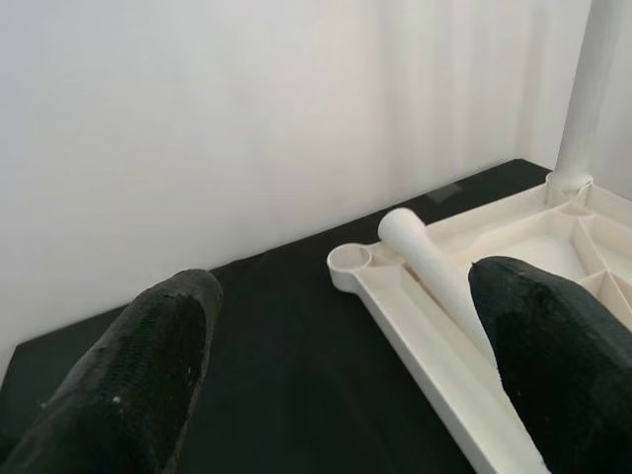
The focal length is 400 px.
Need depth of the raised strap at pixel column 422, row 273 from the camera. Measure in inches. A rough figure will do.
There isn't a raised strap in this view.
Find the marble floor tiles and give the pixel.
I don't see any marble floor tiles in this image.
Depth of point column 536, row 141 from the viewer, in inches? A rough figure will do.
Roughly 31 inches from the viewpoint.
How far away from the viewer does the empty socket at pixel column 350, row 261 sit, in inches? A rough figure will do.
I'd estimate 23 inches.
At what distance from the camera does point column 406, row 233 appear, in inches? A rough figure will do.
About 21 inches.
